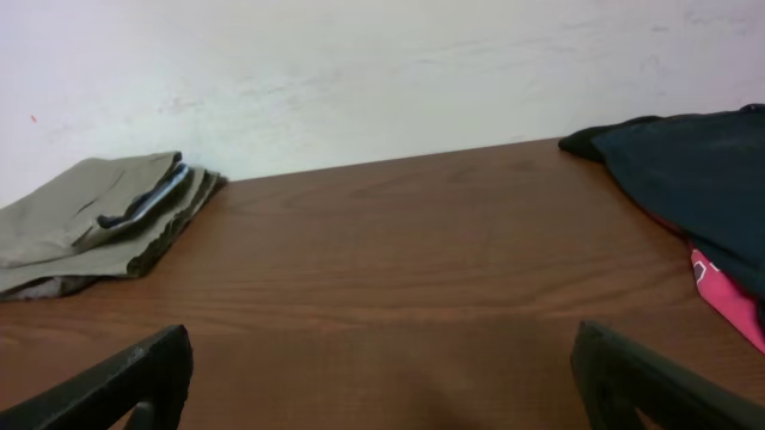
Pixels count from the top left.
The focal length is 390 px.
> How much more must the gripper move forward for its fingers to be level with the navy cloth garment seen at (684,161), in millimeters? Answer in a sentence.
Along where the gripper points, the separation between its tips and the navy cloth garment seen at (684,161) is 299 millimeters.
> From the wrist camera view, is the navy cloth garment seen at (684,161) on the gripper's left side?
nope
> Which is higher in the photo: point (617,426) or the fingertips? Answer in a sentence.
In the photo, the fingertips appear higher than point (617,426).
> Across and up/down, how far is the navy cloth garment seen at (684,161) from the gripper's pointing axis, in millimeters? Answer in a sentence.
To center the navy cloth garment seen at (684,161) on the tool axis, the gripper moves 301 millimeters right and 41 millimeters down.
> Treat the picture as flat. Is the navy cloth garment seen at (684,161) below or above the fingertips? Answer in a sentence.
In the picture, the navy cloth garment seen at (684,161) is above the fingertips.
